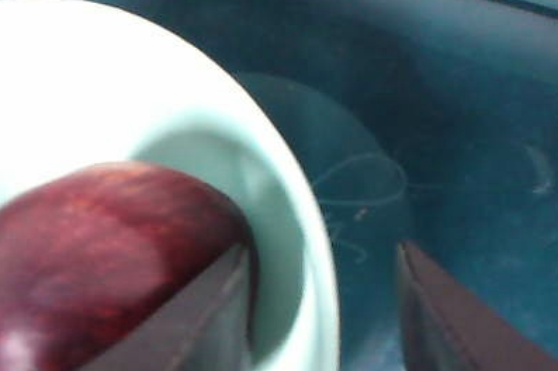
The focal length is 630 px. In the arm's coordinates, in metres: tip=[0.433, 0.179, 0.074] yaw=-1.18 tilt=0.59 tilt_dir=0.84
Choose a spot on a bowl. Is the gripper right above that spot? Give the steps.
Bowl: at (3, 94)
Going straight down, the gripper lands at: (324, 265)
Gap right in the image ≈ -0.072 m
Gap up in the image ≈ 0.035 m
Image right, in the arm's axes = (cos(yaw), sin(yaw)) = (cos(-1.18), sin(-1.18)) = (0.381, -0.925)
Image up, in the arm's axes = (-sin(yaw), cos(yaw)) = (0.925, 0.381)
Move = gap right × image right + gap up × image up = -0.072 × (0.381, -0.925) + 0.035 × (0.925, 0.381) = (0.005, 0.080) m
Goal = tip + move = (0.433, 0.179) + (0.005, 0.080) = (0.438, 0.259) m
Length of the move = √(0.005² + 0.080²) = 0.080 m
Lined up (within 0.02 m)? 0.080 ≥ 0.02, so no
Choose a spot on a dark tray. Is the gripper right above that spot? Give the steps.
Dark tray: at (537, 121)
Going straight down, the gripper lands at: (324, 265)
Gap right in the image ≈ 0.042 m
Gap up in the image ≈ 0.033 m
Image right, in the arm's axes = (cos(yaw), sin(yaw)) = (cos(-1.18), sin(-1.18)) = (0.381, -0.925)
Image up, in the arm's axes = (-sin(yaw), cos(yaw)) = (0.925, 0.381)
Move = gap right × image right + gap up × image up = 0.042 × (0.381, -0.925) + 0.033 × (0.925, 0.381) = (0.047, -0.026) m
Goal = tip + move = (0.433, 0.179) + (0.047, -0.026) = (0.480, 0.153) m
Length of the move = √(0.047² + (-0.026)²) = 0.054 m
Lined up (within 0.02 m)? 0.054 ≥ 0.02, so no
